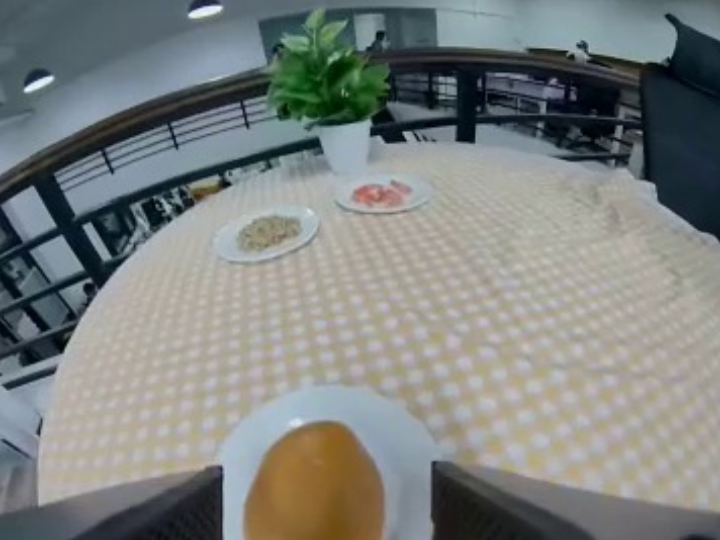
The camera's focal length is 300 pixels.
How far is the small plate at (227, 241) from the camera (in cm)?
42.9
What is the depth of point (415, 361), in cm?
24.4
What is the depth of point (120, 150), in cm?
500.2
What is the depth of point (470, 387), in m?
0.218
